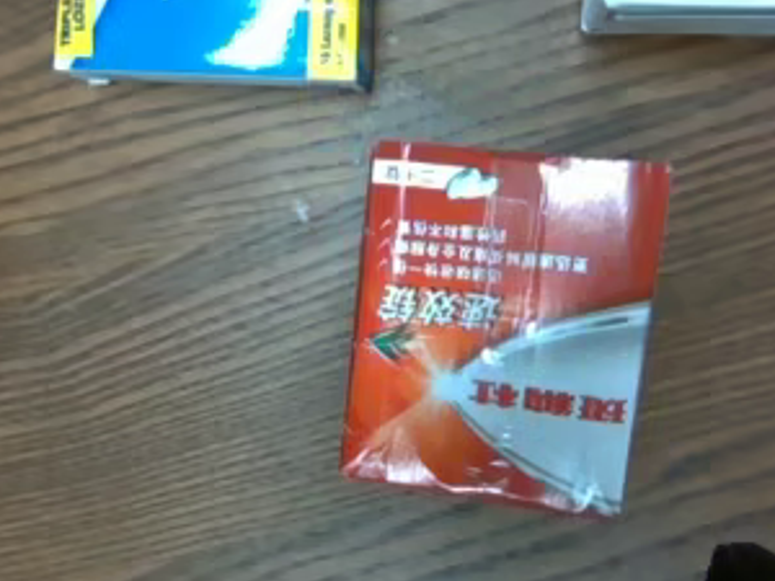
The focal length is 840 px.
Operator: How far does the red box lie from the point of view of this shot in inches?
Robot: From the lens, the red box is about 7.9 inches away.
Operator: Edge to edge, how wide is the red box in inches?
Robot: The estimated width of the red box is 2.7 inches.
